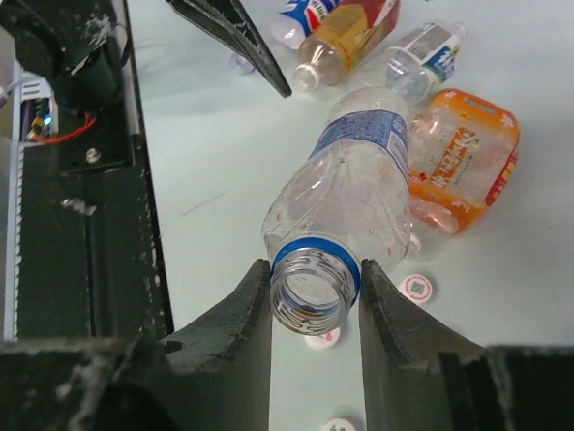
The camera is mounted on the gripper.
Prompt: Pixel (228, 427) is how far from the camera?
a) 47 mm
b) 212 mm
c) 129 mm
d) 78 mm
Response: d

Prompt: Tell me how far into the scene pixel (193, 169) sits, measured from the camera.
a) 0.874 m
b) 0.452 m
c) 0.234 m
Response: b

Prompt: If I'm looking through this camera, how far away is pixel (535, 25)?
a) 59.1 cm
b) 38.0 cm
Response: a

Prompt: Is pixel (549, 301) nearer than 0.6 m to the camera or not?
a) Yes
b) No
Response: a

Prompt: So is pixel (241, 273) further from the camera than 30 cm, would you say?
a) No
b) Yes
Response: b

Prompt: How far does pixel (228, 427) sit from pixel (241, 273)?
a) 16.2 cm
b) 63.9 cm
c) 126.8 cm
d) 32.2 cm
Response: d

